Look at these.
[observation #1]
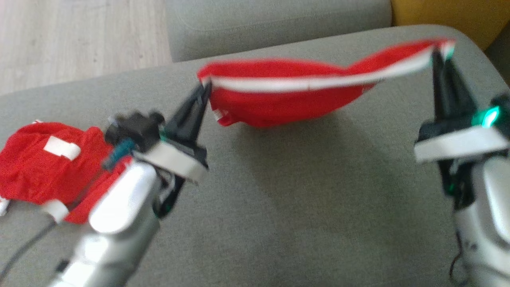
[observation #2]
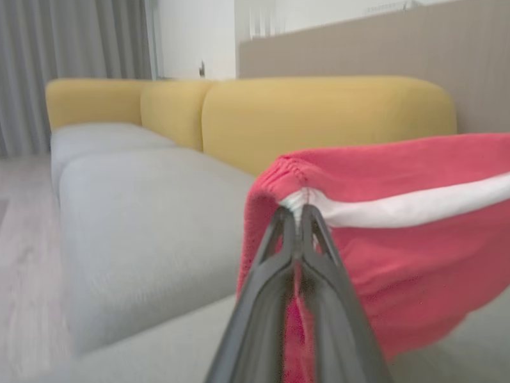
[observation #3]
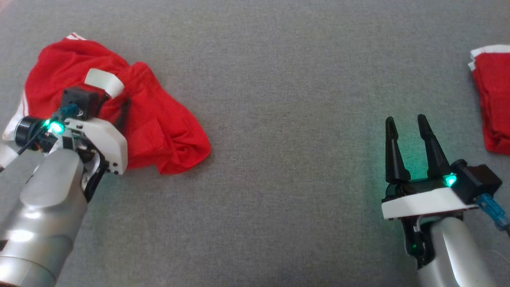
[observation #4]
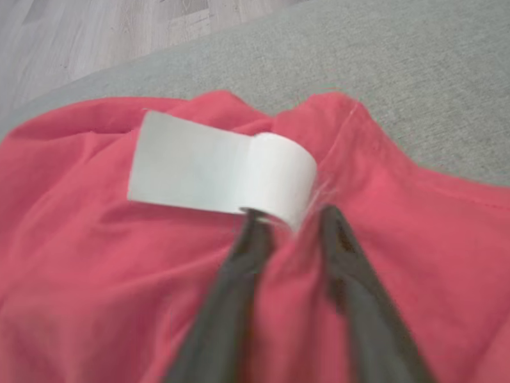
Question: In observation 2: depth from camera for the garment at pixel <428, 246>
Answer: Approximately 0.4 ft.

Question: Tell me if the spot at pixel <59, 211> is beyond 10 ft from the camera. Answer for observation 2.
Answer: No

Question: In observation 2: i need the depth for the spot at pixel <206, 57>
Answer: Roughly 6.9 ft.

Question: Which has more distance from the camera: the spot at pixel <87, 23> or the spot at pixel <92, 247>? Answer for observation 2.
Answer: The spot at pixel <87, 23>.

